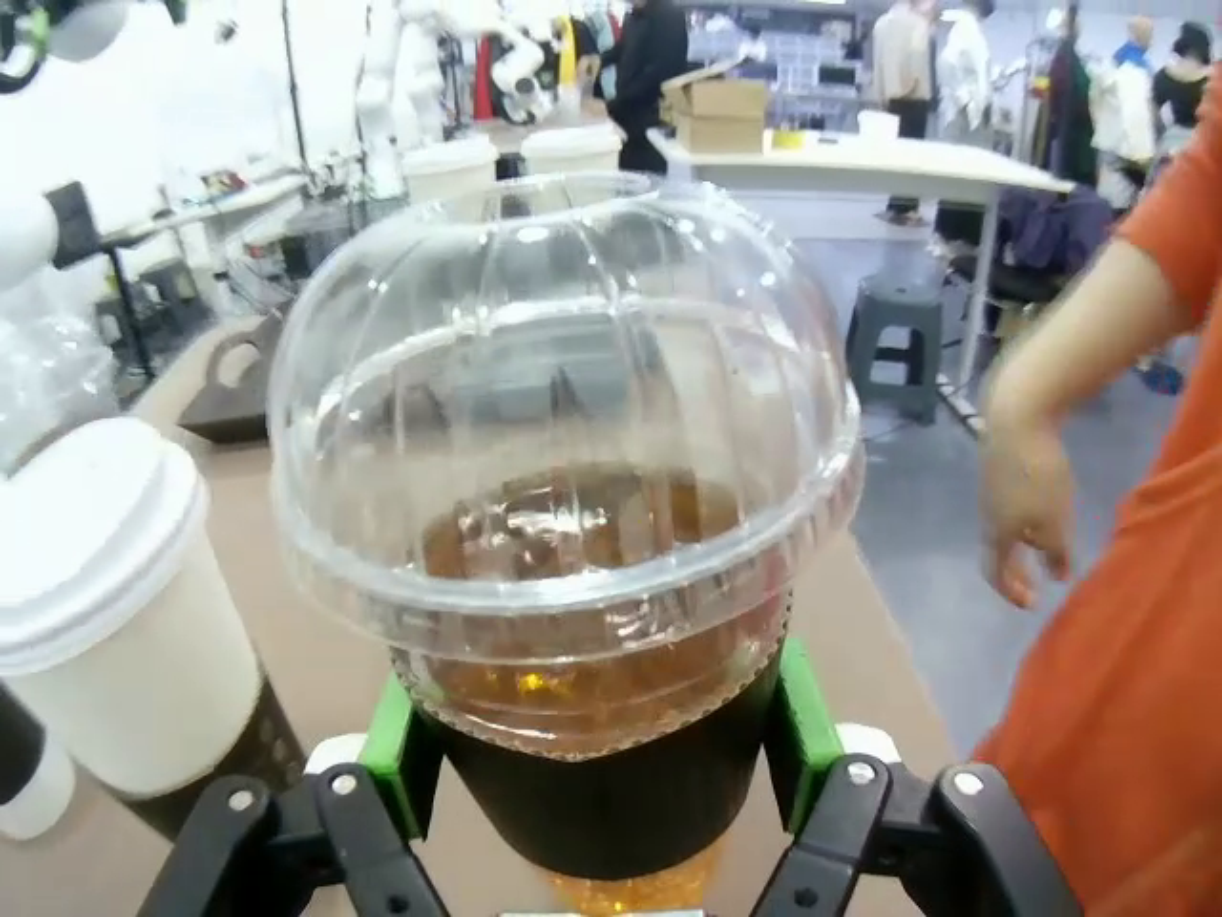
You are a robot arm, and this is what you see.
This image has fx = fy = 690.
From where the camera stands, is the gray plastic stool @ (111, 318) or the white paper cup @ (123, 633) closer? the white paper cup
